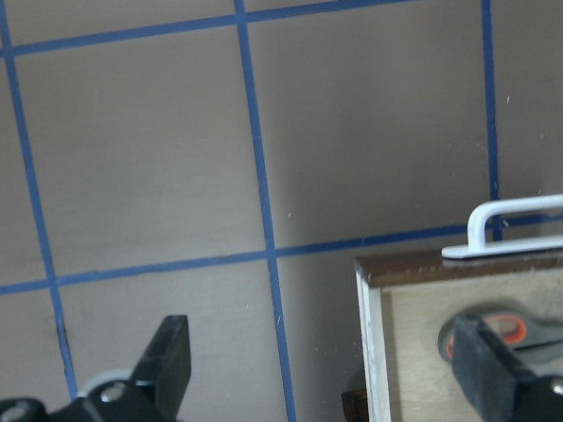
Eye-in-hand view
From the surface at x=158, y=71, how far is the surface at x=87, y=255? I need it in centimetres. Roughly is fine. Don't use digits. Answer: Twenty-one centimetres.
How far off is the surface at x=8, y=415 from the surface at x=94, y=81? I need it in centimetres. Roughly is fine. Don't use digits. Answer: Forty-two centimetres.
Which is nearest the camera out of the surface at x=338, y=371 and the surface at x=8, y=415? Answer: The surface at x=8, y=415.
How far off is the surface at x=345, y=89 from whoever took this picture? I need it in centimetres. Roughly is fine. Don't use digits. Answer: Forty-four centimetres.
